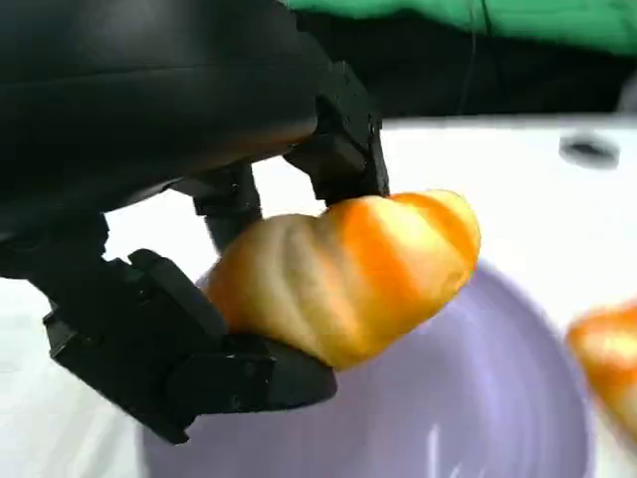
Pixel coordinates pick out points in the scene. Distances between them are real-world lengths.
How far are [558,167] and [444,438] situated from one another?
328mm

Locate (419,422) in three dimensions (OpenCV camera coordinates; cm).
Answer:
(4.5, 8.5, 18.1)

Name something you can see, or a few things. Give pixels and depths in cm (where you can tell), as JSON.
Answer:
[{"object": "plate", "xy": [478, 399], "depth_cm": 19.0}, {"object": "roll", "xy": [348, 274]}]

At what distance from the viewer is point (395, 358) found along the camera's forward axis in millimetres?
210

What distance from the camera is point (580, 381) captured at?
17.3cm

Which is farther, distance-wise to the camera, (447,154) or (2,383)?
(447,154)

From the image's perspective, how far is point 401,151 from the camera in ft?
1.374

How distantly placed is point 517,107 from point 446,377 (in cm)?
61.2

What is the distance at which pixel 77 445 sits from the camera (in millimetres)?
175

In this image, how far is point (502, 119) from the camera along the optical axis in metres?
0.672

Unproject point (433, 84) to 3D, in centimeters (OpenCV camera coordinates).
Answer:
(18.2, -26.0, 64.7)

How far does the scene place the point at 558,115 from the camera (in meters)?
0.659

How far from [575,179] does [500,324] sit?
24.0 centimetres

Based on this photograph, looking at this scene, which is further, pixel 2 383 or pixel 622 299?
pixel 622 299

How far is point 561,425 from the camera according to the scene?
0.542 ft

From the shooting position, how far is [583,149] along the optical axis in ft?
1.388

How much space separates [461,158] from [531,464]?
0.310 metres
